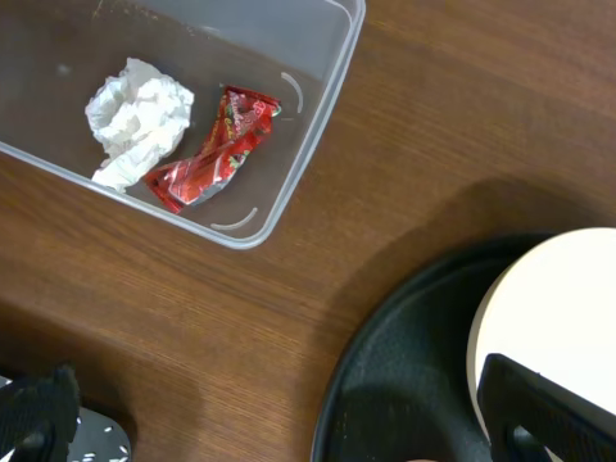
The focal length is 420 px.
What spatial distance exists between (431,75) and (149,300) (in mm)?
303

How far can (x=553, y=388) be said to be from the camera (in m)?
0.08

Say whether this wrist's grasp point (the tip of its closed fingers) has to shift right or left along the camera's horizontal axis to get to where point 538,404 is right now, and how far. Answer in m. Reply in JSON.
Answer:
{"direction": "right", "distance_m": 0.048}

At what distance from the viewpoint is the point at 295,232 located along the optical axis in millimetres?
331

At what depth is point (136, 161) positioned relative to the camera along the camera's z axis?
29.4 cm

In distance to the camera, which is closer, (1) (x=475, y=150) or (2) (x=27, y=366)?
(2) (x=27, y=366)

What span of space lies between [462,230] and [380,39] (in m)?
0.18

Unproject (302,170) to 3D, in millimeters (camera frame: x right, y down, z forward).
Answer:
(-5, -49, 339)

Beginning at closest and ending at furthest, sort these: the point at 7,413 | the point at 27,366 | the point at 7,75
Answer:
the point at 7,413, the point at 27,366, the point at 7,75

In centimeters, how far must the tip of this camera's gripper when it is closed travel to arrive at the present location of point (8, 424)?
5.2

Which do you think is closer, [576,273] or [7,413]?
[7,413]

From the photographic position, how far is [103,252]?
1.018 feet

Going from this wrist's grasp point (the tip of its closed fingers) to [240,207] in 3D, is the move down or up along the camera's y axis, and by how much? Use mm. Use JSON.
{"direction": "up", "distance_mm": 53}

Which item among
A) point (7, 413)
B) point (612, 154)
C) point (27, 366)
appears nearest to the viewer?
point (7, 413)

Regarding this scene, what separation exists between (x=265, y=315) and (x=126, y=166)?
150 mm

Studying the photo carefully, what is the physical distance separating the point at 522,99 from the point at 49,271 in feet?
1.37

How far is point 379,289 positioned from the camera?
33.1 cm

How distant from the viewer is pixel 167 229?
12.56 inches

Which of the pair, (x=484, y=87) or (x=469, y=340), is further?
(x=484, y=87)

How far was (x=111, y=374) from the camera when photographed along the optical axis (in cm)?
29.5

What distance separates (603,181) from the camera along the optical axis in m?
0.37

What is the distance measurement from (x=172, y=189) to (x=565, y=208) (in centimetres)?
32.1

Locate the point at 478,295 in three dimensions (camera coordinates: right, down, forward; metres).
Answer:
(0.132, 0.051, 0.333)

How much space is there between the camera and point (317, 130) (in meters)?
0.35

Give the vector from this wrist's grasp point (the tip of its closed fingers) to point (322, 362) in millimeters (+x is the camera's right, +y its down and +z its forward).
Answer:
(18, 65, 220)

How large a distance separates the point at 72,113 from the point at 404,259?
0.29 meters

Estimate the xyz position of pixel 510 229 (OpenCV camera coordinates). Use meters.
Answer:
(0.166, -0.002, 0.353)
